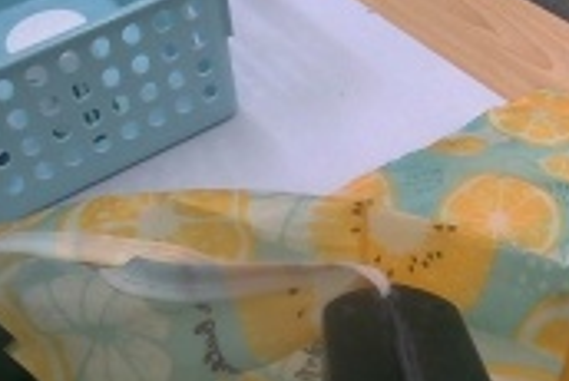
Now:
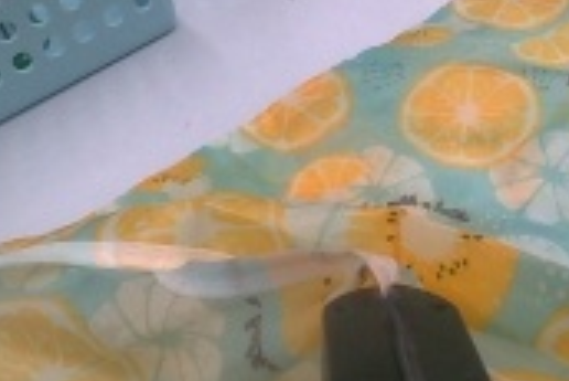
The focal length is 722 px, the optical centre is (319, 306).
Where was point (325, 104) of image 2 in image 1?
[372, 201]
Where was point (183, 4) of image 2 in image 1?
[243, 93]
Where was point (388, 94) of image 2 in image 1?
[428, 198]
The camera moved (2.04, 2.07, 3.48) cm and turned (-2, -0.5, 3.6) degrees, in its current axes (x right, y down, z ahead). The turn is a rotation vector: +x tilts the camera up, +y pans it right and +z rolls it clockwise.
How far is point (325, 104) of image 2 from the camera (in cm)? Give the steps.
Match in image 1: (372, 201)
Lens distortion: small
With the camera's turn undone = (372, 201) rotated by (2, 0.5, -3.6) degrees = (371, 172)
Disparity in y = 172 - 104 = 68 px
Pixels from centre = 172 - 306 = -134 px
Depth = (focal length * move down - pixels from centre * move ahead) / disparity = (722 * 2.07 - (-134) * 3.48) / 68 = (1494.54 - (-466.32)) / 68 = 1960.86 / 68 = 28.8 cm
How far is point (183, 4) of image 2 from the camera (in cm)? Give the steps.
Match in image 1: (243, 93)
Lens distortion: small
With the camera's turn undone = (243, 93) rotated by (2, 0.5, -3.6) degrees = (234, 71)
Disparity in y = 71 - 4 = 67 px
Pixels from centre = 71 - 306 = -235 px
Depth = (focal length * move down - pixels from centre * move ahead) / disparity = (722 * 2.07 - (-235) * 3.48) / 67 = (1494.54 - (-817.8)) / 67 = 2312.34 / 67 = 34.5 cm
